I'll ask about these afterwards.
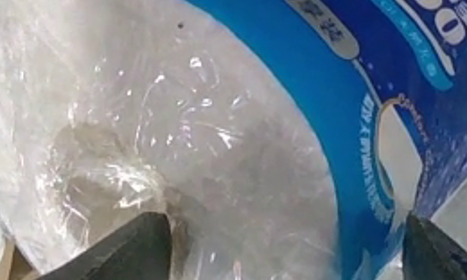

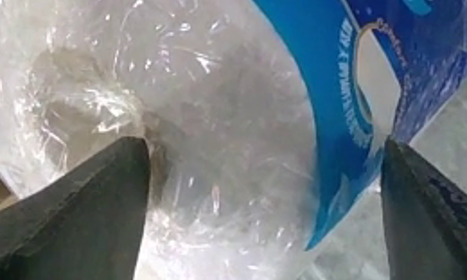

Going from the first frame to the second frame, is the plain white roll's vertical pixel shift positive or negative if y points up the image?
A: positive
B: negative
A
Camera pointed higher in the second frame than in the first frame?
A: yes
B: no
B
